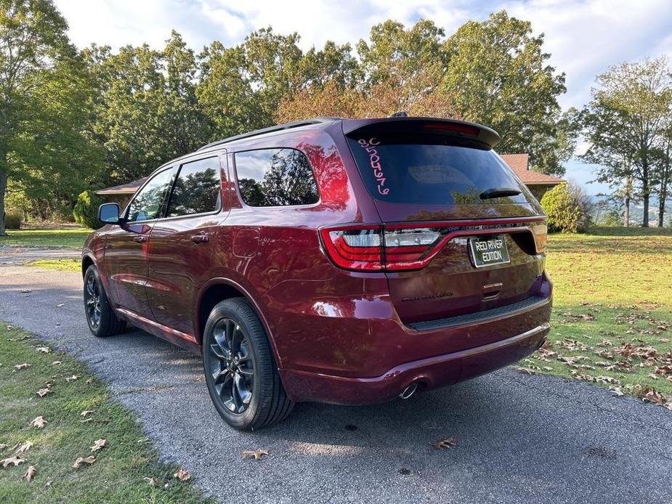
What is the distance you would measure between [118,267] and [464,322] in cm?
346

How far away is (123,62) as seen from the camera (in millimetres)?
37531

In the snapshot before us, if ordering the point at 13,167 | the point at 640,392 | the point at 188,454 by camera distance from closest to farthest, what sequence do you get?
the point at 188,454
the point at 640,392
the point at 13,167

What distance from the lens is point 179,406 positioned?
127 inches

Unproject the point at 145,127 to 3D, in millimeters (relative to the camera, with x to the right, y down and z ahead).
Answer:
(-16095, -10536, 36469)

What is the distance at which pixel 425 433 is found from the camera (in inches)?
110

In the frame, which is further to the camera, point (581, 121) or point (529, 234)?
point (581, 121)

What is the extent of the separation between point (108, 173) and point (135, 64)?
9.78 m

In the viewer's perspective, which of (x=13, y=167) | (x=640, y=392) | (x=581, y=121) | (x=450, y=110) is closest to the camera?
(x=640, y=392)

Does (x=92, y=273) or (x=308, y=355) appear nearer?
(x=308, y=355)

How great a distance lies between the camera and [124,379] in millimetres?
3740

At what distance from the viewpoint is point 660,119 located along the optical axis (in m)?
34.1

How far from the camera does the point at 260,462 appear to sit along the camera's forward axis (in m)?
2.51

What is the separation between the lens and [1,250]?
1644 centimetres

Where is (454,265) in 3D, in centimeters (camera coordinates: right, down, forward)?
(63, 7, 231)

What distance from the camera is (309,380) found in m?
2.38

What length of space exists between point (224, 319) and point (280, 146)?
120cm

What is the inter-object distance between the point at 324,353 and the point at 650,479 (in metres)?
1.90

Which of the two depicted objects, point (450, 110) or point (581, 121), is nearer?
point (450, 110)

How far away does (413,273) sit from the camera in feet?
7.11

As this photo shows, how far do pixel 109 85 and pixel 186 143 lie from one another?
8.79 meters

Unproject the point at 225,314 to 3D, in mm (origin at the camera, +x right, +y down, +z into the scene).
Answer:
(-722, 406, 2820)

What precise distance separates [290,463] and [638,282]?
31.0 ft
